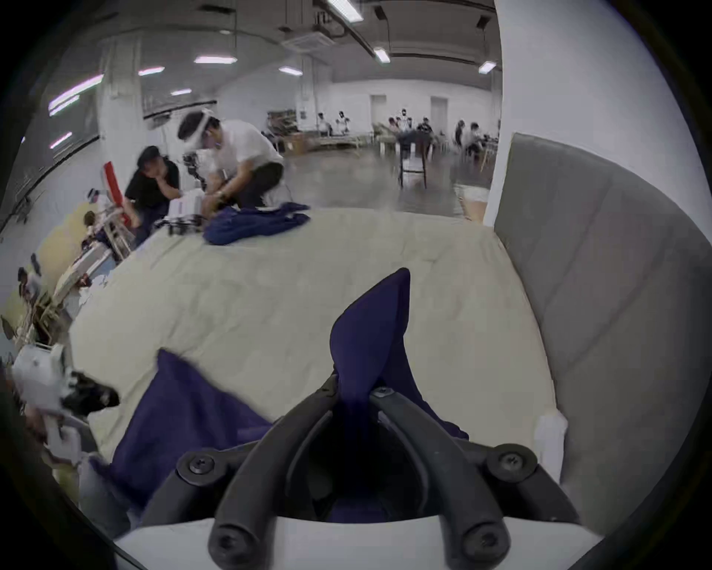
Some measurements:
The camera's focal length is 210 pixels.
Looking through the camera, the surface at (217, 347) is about 37 centimetres away.
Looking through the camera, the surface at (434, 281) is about 49 centimetres away.
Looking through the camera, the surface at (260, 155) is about 104 centimetres away.
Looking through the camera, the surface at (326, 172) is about 372 centimetres away.
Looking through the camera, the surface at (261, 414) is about 28 centimetres away.
